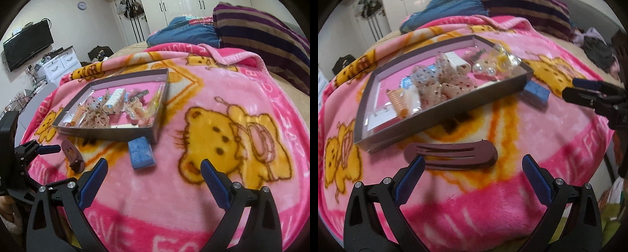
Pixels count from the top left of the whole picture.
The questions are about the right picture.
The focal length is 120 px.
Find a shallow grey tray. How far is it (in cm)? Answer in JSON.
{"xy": [442, 118], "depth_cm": 15.4}
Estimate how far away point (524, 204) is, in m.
0.105
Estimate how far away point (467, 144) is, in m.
0.130
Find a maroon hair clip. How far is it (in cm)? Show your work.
Pixel: (452, 155)
Edge pixels: (450, 143), (451, 170)
Size in the image = sqrt((451 - 450)**2 + (170 - 143)**2) = 27 px
Physical size ~ 3.1 cm
Distance from the camera = focal length * physical size / size in the image = 120 * 3.1 / 27 = 13.8 cm
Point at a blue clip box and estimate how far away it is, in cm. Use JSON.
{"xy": [536, 93], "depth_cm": 15.5}
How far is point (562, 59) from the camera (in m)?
0.269
